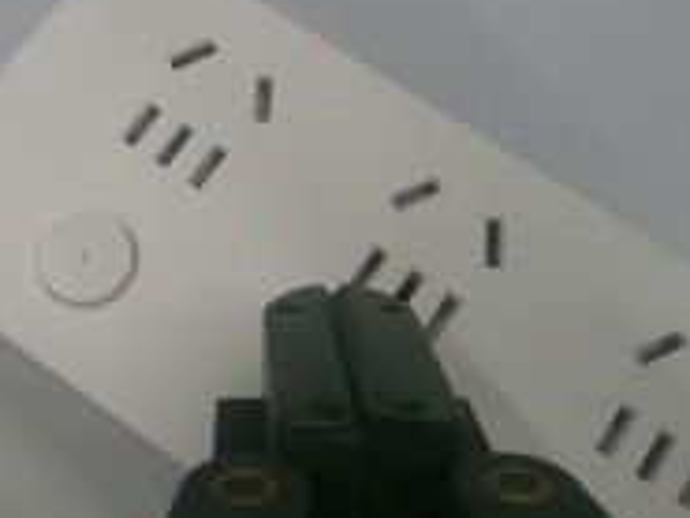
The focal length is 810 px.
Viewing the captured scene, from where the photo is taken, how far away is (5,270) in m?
0.12

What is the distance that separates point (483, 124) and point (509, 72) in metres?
0.01

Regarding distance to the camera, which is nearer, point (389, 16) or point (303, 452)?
point (303, 452)

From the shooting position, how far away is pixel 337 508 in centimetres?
7.4

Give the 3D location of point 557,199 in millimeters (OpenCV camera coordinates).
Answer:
(32, -9, 129)

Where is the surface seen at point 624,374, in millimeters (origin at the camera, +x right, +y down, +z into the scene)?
(40, 17, 122)

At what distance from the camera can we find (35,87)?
0.13 meters

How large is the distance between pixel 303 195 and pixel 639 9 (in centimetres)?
9.6

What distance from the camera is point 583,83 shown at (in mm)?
173

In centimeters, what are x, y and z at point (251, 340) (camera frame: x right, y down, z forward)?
(-1.4, 1.2, 11.8)

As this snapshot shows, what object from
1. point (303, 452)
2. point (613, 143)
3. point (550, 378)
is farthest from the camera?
point (613, 143)

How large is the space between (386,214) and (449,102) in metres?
0.05

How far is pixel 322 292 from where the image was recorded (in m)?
0.12

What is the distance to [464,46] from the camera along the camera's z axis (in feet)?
0.57

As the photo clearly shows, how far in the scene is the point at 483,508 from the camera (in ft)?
0.23

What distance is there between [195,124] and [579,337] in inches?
2.61

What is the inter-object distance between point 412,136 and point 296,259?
27 mm

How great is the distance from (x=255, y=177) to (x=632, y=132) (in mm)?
85

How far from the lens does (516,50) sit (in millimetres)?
174

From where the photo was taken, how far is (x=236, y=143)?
0.13 metres

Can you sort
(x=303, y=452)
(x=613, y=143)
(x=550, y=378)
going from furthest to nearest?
(x=613, y=143) > (x=550, y=378) > (x=303, y=452)

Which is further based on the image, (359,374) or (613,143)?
(613,143)

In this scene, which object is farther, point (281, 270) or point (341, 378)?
point (281, 270)
